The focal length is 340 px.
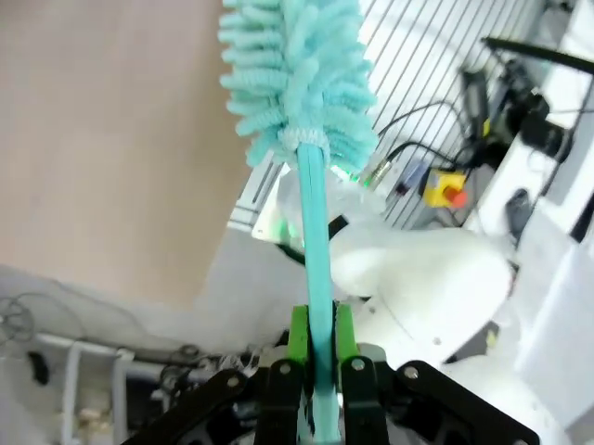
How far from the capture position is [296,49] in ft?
0.40

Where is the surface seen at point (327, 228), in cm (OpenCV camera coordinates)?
(1.1, 0.0, 13.1)

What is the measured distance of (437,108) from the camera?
61.4 cm

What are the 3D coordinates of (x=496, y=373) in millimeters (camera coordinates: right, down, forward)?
(217, 161, 306)

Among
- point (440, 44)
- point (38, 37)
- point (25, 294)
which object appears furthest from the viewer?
point (25, 294)

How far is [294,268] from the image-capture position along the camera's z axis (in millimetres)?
1684

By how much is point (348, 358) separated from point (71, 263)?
449 millimetres

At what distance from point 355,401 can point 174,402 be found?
1.83 m

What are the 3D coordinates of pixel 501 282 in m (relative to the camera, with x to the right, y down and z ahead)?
(0.201, 0.054, 0.293)

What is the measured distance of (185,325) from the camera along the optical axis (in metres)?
1.69

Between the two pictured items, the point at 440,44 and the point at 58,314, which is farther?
the point at 58,314

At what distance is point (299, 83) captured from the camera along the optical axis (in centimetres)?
12.0

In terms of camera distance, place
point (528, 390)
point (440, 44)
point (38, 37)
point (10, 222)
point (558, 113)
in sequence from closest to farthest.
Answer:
point (38, 37) → point (528, 390) → point (10, 222) → point (440, 44) → point (558, 113)

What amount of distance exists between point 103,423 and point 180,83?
2.45 m

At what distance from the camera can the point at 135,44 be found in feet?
0.97

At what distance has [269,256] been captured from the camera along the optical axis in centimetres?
159.9

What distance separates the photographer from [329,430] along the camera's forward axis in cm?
12.2

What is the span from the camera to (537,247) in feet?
1.82

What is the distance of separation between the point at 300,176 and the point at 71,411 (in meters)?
1.92

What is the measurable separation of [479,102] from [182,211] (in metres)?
0.60

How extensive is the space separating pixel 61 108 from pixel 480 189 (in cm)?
81.8

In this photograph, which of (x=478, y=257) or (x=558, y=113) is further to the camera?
(x=558, y=113)

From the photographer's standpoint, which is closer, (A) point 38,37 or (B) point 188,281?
(A) point 38,37
